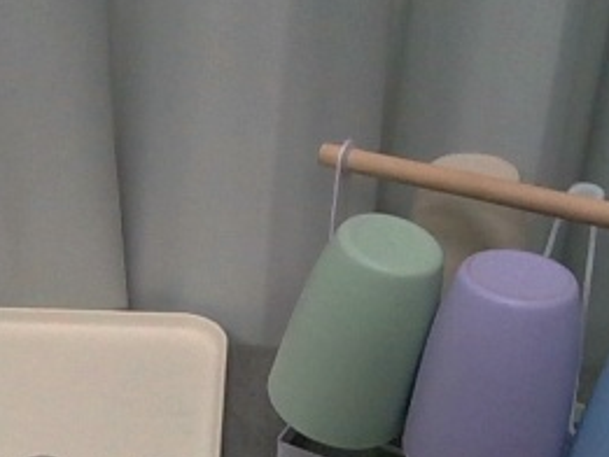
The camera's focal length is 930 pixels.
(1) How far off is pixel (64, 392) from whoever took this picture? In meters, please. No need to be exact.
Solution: 0.59 meters
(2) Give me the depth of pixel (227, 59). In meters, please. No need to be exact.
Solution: 0.59 meters
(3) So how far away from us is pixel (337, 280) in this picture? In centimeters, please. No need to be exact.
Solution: 46 centimeters
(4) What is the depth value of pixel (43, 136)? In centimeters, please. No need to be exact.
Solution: 60 centimeters
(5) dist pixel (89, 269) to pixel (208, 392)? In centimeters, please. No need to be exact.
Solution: 13 centimeters
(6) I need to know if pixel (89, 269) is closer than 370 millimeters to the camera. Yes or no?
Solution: no
